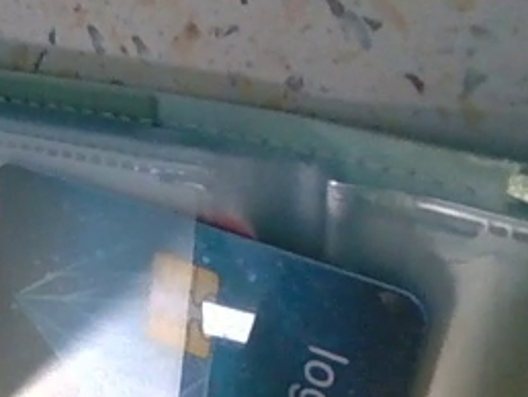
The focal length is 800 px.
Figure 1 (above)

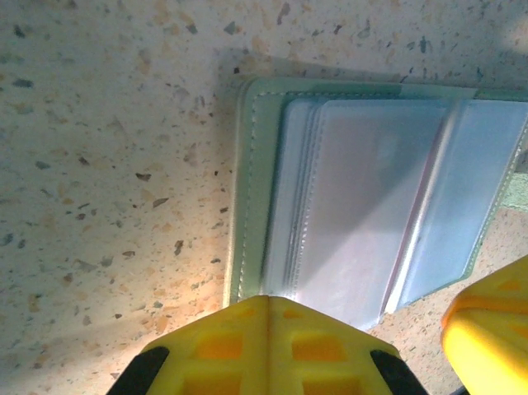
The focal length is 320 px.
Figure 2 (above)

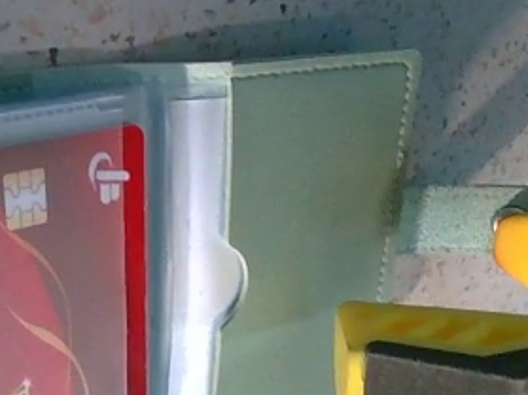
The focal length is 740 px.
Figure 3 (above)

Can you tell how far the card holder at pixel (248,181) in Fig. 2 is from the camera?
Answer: 8.2 centimetres
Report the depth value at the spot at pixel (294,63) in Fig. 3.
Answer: 17.1 centimetres
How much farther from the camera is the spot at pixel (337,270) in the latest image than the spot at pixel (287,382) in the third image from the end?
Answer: 11.4 centimetres
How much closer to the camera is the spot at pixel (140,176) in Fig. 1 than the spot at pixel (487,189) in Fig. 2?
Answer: 5.9 centimetres
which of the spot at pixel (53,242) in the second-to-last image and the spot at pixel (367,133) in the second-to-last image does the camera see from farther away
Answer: The spot at pixel (367,133) in the second-to-last image
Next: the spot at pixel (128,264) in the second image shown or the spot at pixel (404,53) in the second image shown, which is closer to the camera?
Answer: The spot at pixel (128,264) in the second image shown
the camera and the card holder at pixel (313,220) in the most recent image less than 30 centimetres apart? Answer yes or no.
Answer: Yes
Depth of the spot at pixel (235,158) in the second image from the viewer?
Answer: 8.2 centimetres
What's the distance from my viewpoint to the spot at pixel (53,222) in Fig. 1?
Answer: 10.1 centimetres
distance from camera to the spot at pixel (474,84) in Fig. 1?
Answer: 7.8 centimetres
